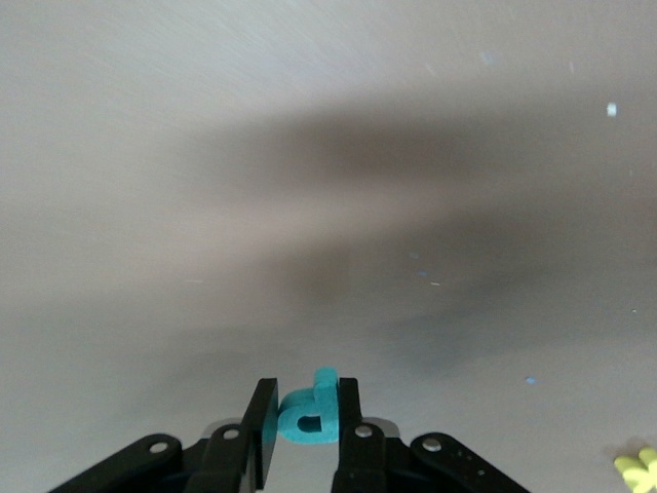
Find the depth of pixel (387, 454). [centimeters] 11.3
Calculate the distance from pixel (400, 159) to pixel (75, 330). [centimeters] 17.3
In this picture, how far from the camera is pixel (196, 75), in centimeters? 14.7
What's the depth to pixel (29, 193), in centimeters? 16.6
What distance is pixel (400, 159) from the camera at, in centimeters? 15.8
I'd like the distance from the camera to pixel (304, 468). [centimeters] 22.6
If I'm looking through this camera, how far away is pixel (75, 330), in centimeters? 19.2
